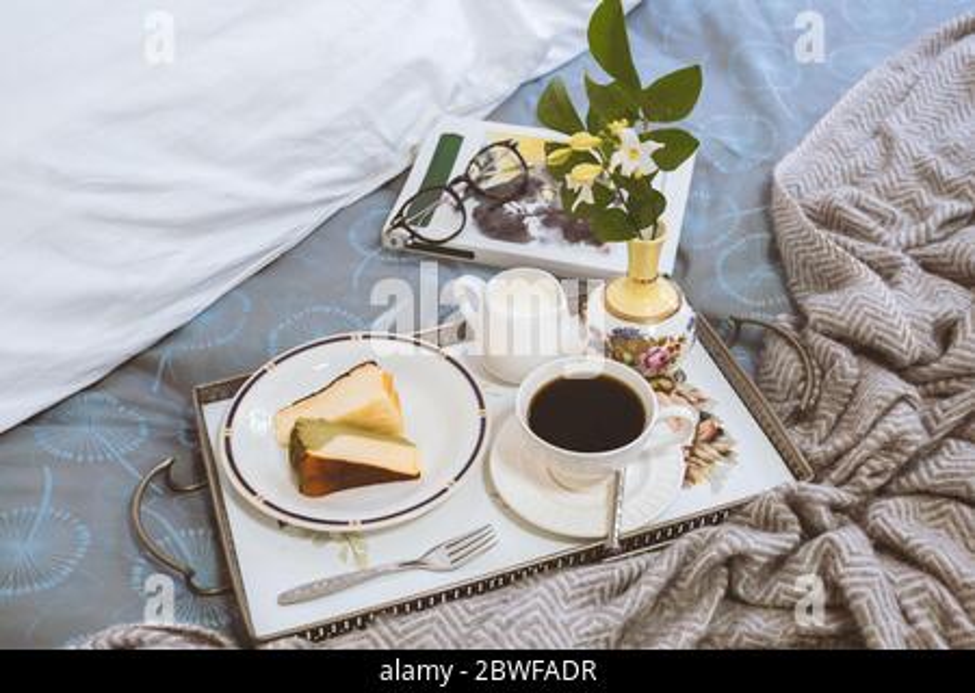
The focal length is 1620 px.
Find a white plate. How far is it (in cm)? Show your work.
Location: (423, 414)
Endpoints: (219, 455), (484, 408)
Span in the image = sqrt((484 - 219)^2 + (455 - 408)^2) = 269 px
True span ≈ 19.8 cm
Distance = focal length * true span / span in the image = 1620 * 19.8 / 269 = 119.2 cm
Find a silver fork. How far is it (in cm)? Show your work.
Location: (425, 561)
Endpoints: (278, 600), (497, 540)
Span in the image = sqrt((497 - 278)^2 + (600 - 540)^2) = 227 px
True span ≈ 15.6 cm
Distance = focal length * true span / span in the image = 1620 * 15.6 / 227 = 111.3 cm
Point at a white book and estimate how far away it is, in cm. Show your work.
Location: (523, 213)
Endpoints: (406, 185), (679, 239)
Span in the image = sqrt((679 - 406)^2 + (239 - 185)^2) = 278 px
True span ≈ 23.4 cm
Distance = focal length * true span / span in the image = 1620 * 23.4 / 278 = 136.4 cm
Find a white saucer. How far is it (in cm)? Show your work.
Location: (579, 505)
Endpoints: (492, 479), (672, 501)
Span in the image = sqrt((672 - 492)^2 + (501 - 479)^2) = 181 px
True span ≈ 12.8 cm
Distance = focal length * true span / span in the image = 1620 * 12.8 / 181 = 114.6 cm
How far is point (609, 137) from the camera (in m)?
1.109
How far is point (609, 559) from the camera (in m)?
1.130
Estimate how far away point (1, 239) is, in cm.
118.5
